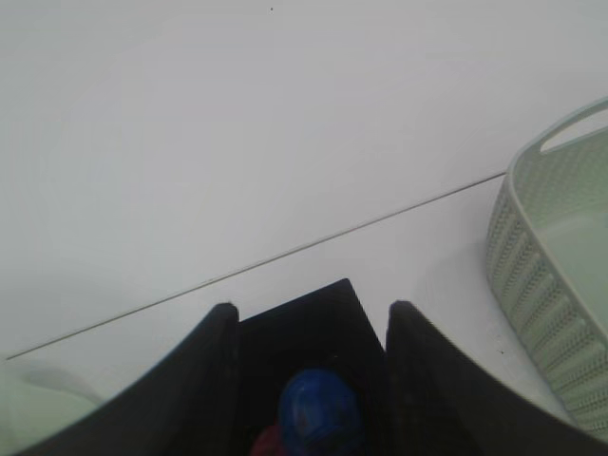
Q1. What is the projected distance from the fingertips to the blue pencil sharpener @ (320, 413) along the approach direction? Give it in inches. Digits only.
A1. 3

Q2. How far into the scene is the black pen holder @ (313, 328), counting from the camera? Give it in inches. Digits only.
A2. 8

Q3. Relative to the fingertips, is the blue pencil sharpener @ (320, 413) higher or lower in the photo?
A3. lower

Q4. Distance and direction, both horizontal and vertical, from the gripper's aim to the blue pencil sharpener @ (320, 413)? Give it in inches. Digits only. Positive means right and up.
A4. +0, -4

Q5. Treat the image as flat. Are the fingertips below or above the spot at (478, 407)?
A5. above

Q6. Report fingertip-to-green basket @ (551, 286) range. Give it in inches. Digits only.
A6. 6

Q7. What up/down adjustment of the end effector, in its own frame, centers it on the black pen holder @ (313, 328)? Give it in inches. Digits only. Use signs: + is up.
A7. -2

